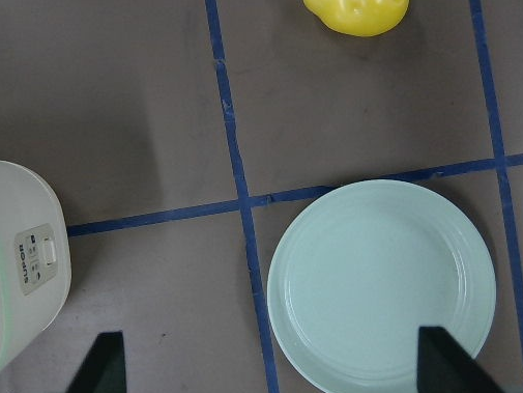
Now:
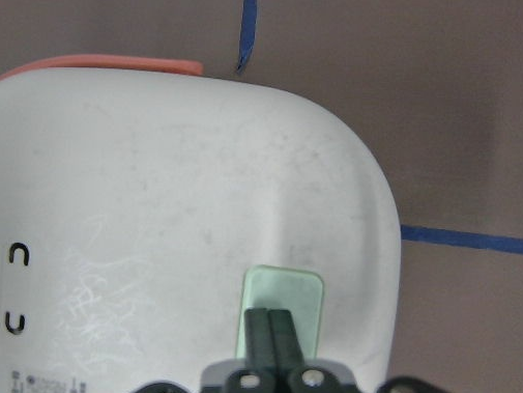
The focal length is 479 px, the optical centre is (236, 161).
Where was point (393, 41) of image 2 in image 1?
[67, 94]
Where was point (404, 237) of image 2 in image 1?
[113, 228]
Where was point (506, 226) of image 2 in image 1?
[177, 201]
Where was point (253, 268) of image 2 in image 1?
out of view
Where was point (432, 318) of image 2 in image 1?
[148, 280]
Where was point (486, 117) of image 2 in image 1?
[142, 131]
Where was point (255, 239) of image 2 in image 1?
out of view
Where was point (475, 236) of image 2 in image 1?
[160, 214]
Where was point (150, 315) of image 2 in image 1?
out of view
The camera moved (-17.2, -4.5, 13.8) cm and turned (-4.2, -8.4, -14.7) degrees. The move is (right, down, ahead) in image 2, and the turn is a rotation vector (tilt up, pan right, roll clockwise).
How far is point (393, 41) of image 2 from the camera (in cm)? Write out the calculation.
Match in image 1: (67, 94)
Lens distortion: small
With the camera's turn undone = (67, 94) rotated by (4.2, 8.4, 14.7) degrees = (166, 30)
Disparity in x = 166 − 393 = -227 px
Pixels from centre = 166 − 236 = -70 px
Depth = (focal length × move right − pixels from centre × move ahead) ÷ disparity = (479 × (-17.2) − (-70) × 13.8) ÷ (-227) = (-8238.8 − (-966)) ÷ (-227) = -7272.8 ÷ (-227) = 32.0 cm
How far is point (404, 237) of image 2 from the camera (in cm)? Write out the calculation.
Match in image 1: (113, 228)
Lens distortion: small
With the camera's turn undone = (113, 228) rotated by (4.2, 8.4, 14.7) degrees = (177, 168)
Disparity in x = 177 − 404 = -227 px
Pixels from centre = 177 − 236 = -59 px
Depth = (focal length × move right − pixels from centre × move ahead) ÷ disparity = (479 × (-17.2) − (-59) × 13.8) ÷ (-227) = (-8238.8 − (-814.2)) ÷ (-227) = -7424.6 ÷ (-227) = 32.7 cm
